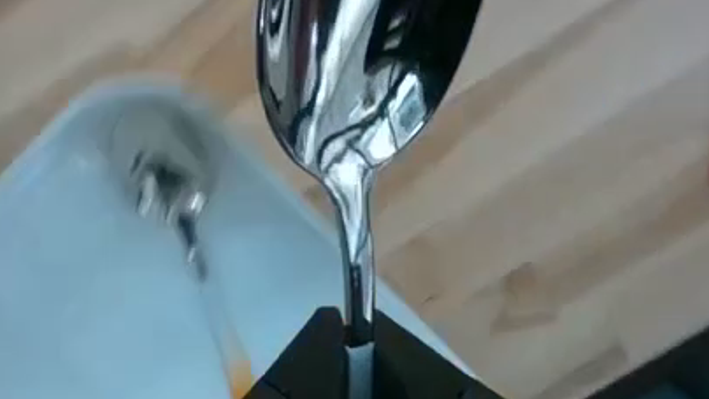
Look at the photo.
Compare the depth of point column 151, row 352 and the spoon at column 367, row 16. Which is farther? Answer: point column 151, row 352
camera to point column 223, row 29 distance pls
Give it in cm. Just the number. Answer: 21.4
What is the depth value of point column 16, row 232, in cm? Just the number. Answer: 21.6
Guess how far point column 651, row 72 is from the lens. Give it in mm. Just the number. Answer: 269
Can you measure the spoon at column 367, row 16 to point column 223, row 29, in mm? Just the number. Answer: 142
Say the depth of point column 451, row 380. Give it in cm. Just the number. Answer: 7.5
